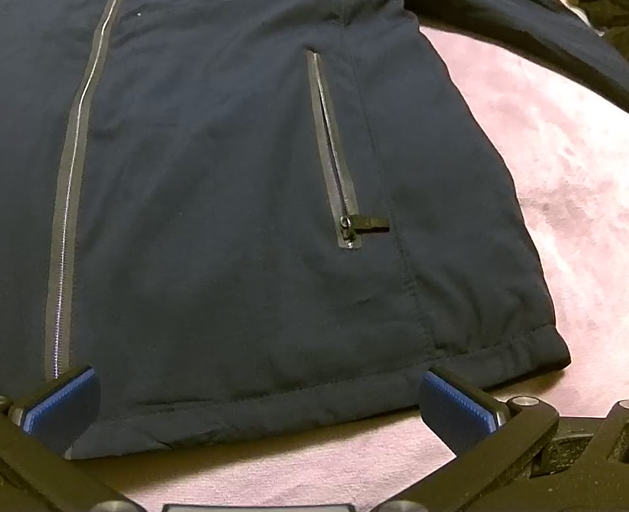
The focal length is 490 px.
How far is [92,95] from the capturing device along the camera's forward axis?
317 millimetres

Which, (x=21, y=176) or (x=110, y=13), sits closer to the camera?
(x=21, y=176)

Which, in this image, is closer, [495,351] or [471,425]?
[471,425]

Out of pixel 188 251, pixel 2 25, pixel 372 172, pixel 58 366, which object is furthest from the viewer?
pixel 2 25

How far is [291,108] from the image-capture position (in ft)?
1.037

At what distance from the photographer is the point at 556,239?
1.028 feet

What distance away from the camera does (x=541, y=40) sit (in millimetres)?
399

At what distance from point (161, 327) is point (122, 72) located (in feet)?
0.683

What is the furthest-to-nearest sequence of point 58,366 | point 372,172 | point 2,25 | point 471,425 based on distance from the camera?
point 2,25 > point 372,172 > point 58,366 > point 471,425

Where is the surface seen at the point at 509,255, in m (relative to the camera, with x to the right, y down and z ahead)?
(0.117, 0.000, 0.280)

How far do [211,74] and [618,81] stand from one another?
0.384 metres

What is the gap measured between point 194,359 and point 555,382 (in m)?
0.207

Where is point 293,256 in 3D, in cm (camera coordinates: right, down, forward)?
(-1.1, 0.0, 26.8)

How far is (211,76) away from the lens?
12.88 inches

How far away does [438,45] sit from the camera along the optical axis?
40.2 cm

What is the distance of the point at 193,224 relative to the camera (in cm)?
26.8

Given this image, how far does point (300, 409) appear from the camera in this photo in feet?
0.781

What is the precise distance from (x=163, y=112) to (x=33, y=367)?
0.183 metres

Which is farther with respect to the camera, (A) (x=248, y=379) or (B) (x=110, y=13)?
(B) (x=110, y=13)

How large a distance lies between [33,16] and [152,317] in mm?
351

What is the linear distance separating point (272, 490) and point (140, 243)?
15.2cm

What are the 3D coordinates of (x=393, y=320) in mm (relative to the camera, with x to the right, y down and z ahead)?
(43, 34, 260)

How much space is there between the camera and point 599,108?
0.391 m
